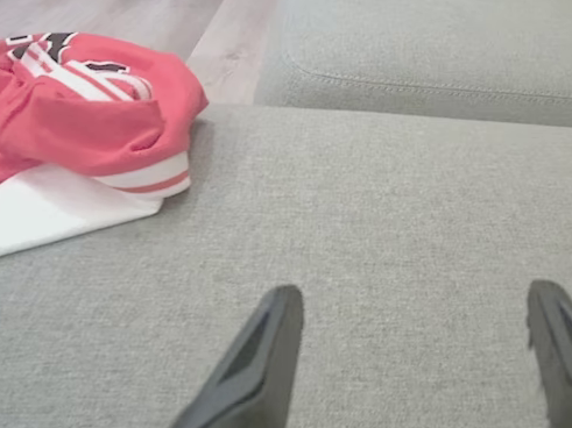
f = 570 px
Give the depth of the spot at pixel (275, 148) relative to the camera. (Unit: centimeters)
37
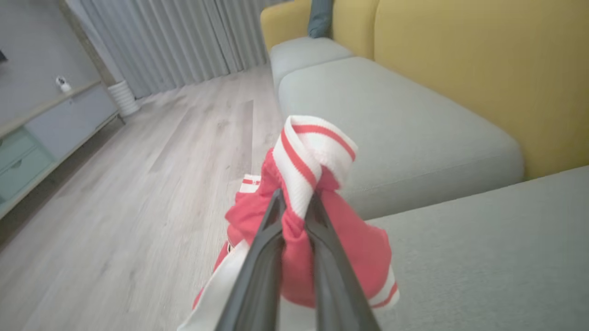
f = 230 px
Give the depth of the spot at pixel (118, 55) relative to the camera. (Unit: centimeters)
299
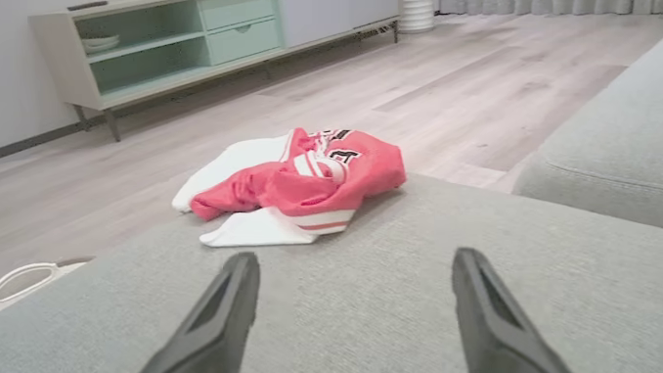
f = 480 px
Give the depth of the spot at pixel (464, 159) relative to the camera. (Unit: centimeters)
143
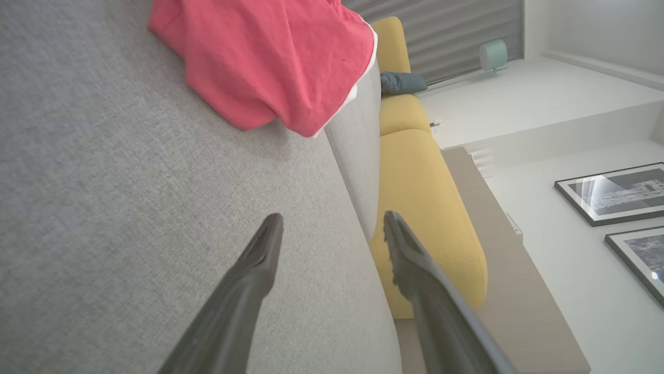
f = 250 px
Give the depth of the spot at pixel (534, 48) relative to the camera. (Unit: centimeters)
300
